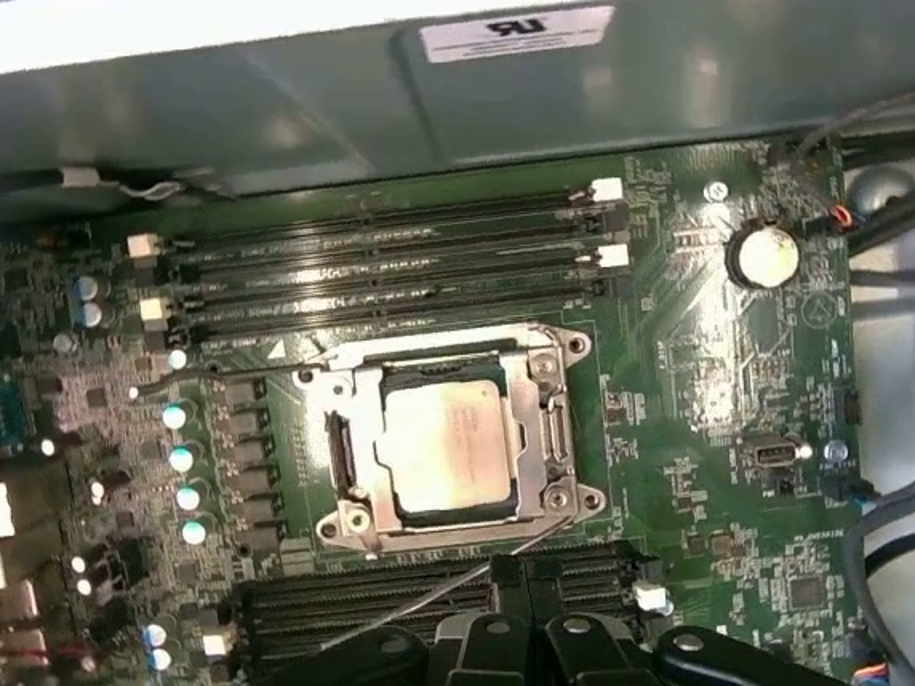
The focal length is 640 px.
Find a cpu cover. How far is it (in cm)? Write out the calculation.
Location: (543, 429)
Edge pixels: (434, 334), (455, 547)
Span in pixels = √((455 − 434)² + (547 − 334)²) = 214 px
Physical span ≈ 7.6 cm
Distance = focal length × physical span / span in pixels = 640 × 7.6 / 214 = 22.7 cm
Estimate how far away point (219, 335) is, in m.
0.216
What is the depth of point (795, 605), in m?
0.228
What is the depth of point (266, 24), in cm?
6.6
